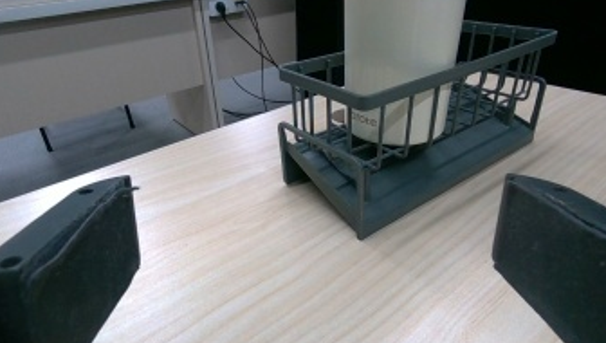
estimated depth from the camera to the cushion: Can't see any cushion.
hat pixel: Not visible.
